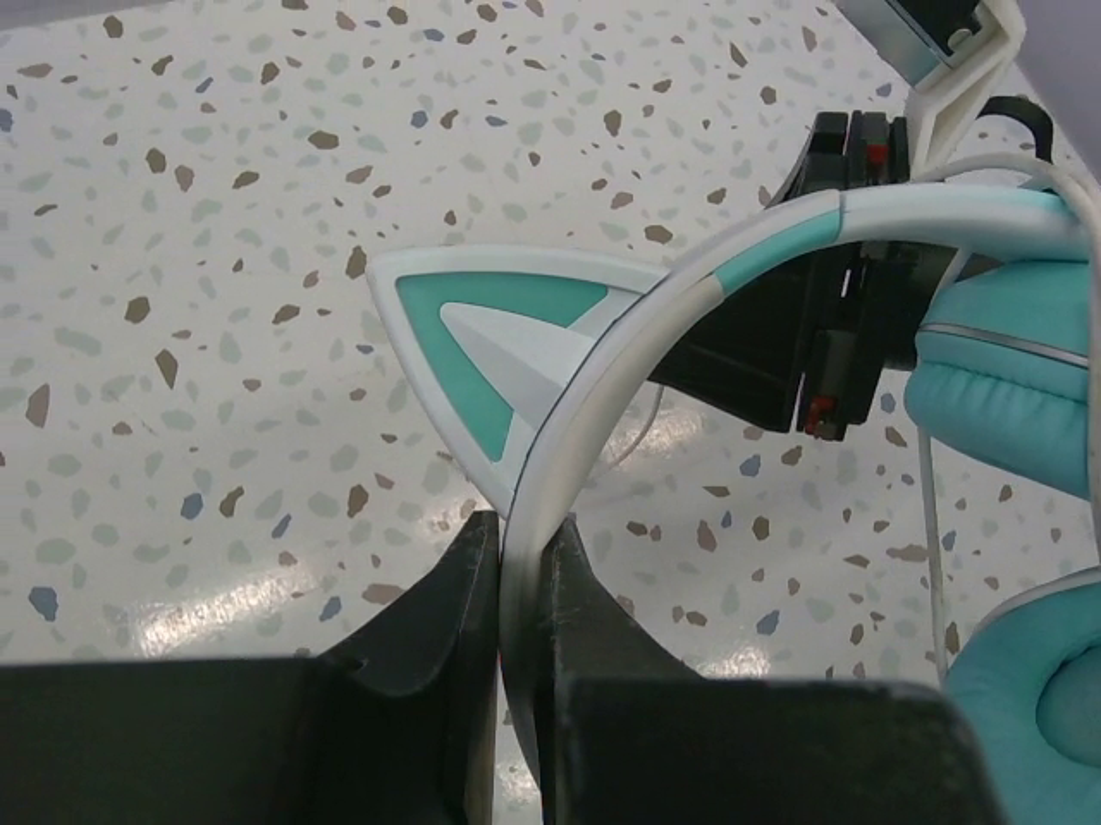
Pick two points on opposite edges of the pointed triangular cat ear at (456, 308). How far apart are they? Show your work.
Real size ≈ 3.9 cm
Edge pixels: (379, 258), (568, 382)
Size in pixels = sqrt((568 - 379)^2 + (382 - 258)^2) = 226 px
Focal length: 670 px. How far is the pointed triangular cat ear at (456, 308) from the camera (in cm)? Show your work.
Distance from the camera = focal length * real size / size in pixels = 670 * 3.9 / 226 = 11.6 cm
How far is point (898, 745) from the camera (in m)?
0.03
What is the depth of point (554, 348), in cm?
11.7
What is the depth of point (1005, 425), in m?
0.12
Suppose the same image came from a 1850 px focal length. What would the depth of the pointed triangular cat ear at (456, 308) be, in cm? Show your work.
Distance from the camera = focal length * real size / size in pixels = 1850 * 3.9 / 226 = 31.9 cm
